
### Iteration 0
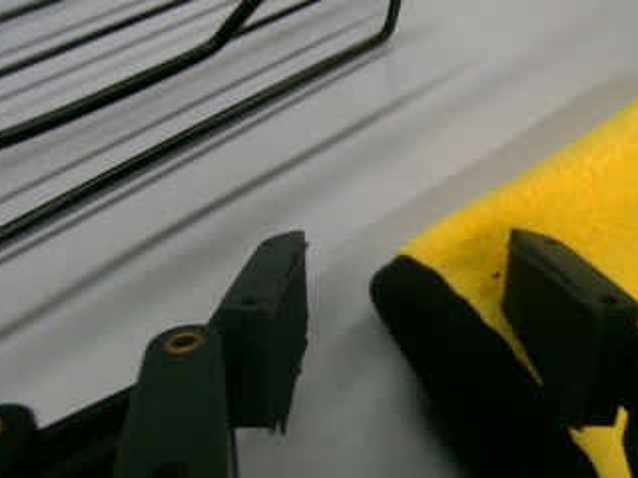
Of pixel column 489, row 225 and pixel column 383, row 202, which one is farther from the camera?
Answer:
pixel column 383, row 202
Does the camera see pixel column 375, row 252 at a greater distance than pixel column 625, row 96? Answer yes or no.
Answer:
no
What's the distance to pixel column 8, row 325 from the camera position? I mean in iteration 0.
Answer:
approximately 12.3 centimetres

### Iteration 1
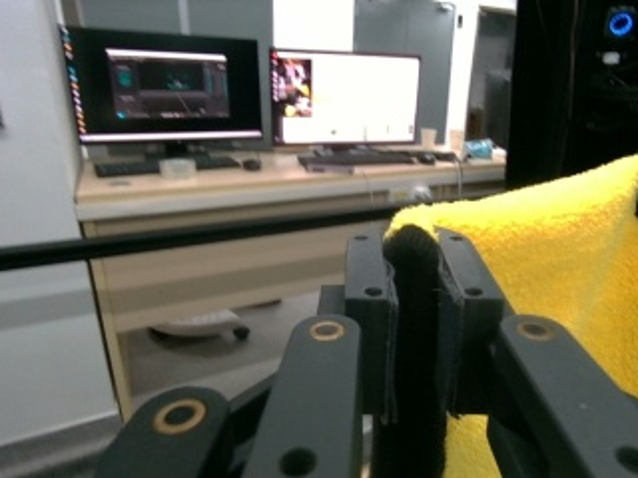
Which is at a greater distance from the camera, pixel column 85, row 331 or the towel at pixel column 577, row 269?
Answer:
pixel column 85, row 331

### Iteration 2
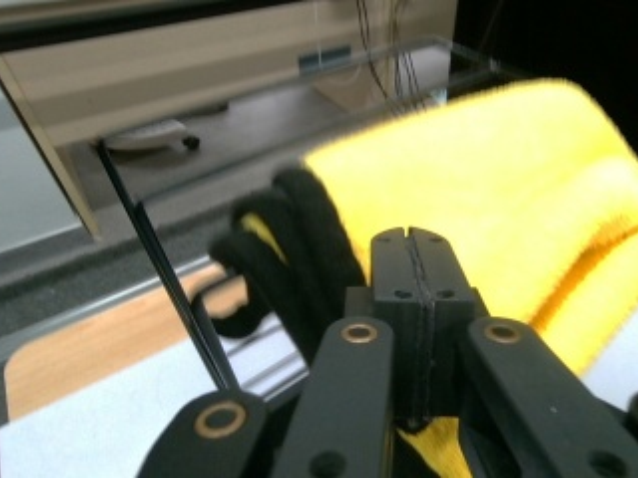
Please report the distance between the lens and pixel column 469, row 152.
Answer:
approximately 14.4 centimetres
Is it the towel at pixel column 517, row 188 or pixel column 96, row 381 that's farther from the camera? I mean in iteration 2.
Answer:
pixel column 96, row 381
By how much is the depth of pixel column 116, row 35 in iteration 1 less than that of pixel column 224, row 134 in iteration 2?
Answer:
47.3 centimetres
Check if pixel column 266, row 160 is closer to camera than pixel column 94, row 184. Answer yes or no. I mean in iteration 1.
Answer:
no
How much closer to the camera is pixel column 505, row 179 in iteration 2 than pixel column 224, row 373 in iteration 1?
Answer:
148.7 centimetres
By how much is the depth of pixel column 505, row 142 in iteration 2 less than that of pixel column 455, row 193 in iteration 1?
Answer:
148.3 centimetres
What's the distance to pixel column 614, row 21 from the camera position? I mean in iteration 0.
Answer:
approximately 17.4 centimetres
